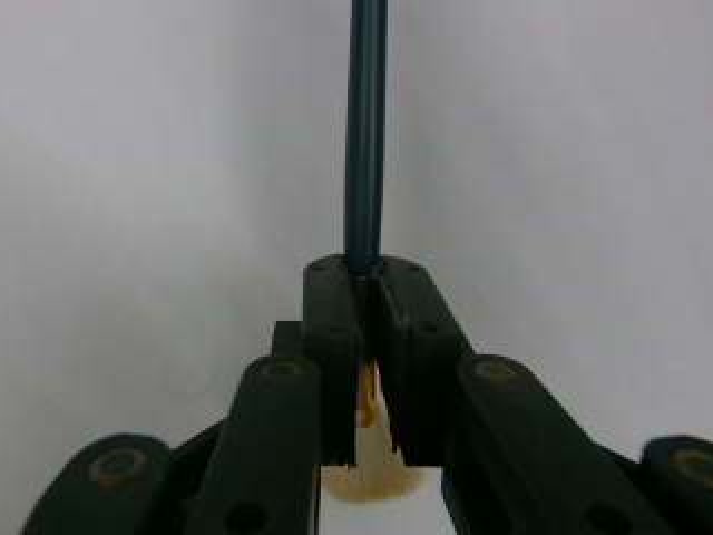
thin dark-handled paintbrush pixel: (x=362, y=134)
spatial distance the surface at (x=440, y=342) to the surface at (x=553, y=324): 4 in.
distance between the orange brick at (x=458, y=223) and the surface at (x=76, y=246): Orange brick not visible.
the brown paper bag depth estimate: Can't see any brown paper bag.
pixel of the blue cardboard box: Not in frame.
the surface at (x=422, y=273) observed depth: 4 in.
